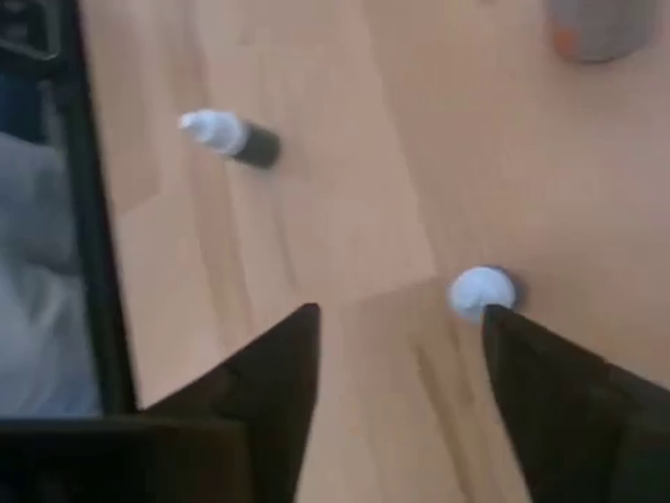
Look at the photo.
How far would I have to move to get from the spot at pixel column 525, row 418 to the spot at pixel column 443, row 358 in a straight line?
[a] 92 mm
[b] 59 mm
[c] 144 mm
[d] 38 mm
a
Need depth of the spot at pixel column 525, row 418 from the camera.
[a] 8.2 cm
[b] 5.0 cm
a
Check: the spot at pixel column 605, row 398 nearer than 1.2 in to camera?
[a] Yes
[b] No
b
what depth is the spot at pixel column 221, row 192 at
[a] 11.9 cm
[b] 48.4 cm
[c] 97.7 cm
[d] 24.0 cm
d
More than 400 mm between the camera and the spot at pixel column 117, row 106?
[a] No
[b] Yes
a
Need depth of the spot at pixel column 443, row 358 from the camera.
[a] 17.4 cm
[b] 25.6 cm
a
